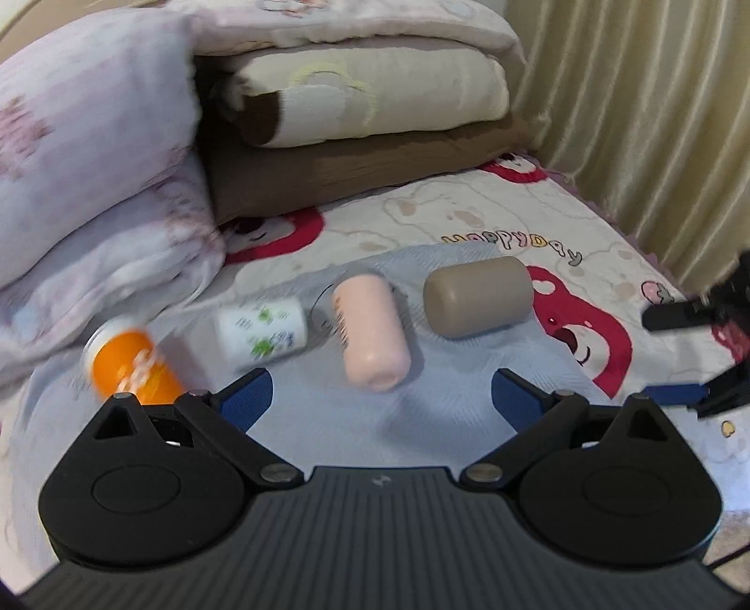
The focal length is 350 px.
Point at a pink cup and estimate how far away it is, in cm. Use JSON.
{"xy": [373, 340], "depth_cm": 30.2}
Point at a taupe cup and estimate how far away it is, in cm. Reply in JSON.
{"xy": [478, 303], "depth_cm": 33.4}
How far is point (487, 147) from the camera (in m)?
0.626
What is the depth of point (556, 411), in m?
0.081
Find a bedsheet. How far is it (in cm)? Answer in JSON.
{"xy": [516, 221], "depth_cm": 57.1}
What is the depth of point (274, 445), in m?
0.277
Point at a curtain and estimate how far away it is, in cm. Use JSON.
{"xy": [633, 118], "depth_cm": 67.0}
